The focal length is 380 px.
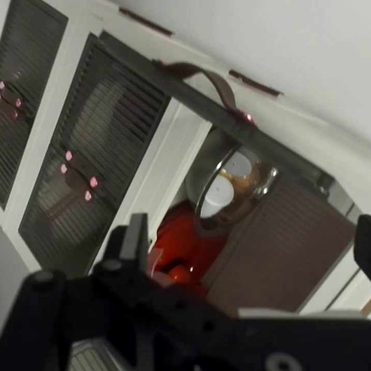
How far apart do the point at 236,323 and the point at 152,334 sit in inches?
0.89

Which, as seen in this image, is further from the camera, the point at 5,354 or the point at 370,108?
the point at 370,108

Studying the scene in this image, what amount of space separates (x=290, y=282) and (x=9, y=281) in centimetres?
134.1

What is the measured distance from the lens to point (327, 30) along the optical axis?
54.3 cm

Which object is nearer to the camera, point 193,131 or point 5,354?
point 5,354

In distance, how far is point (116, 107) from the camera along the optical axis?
58.5 centimetres

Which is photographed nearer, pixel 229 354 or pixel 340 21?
pixel 229 354

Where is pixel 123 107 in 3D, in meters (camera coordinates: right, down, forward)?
(-0.095, -0.120, 0.576)

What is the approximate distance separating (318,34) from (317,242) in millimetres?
309

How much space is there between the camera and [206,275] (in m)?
0.730

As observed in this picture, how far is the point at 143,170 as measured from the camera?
50.8 centimetres

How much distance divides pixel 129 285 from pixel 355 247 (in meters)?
0.103

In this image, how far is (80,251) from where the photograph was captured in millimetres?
647

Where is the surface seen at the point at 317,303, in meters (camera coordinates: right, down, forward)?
(0.133, 0.119, 0.384)

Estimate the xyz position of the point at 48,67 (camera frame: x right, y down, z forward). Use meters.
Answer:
(-0.241, -0.209, 0.662)

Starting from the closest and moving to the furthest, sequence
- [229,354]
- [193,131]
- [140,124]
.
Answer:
1. [229,354]
2. [193,131]
3. [140,124]

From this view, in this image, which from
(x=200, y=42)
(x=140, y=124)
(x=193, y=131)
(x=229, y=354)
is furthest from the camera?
(x=200, y=42)

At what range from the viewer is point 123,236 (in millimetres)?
139

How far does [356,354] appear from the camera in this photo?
3.34 inches

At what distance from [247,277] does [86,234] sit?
29.0 centimetres

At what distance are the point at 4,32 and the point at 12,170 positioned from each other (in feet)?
0.896

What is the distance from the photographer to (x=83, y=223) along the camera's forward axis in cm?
63.5

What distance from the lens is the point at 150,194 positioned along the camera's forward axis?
0.504m
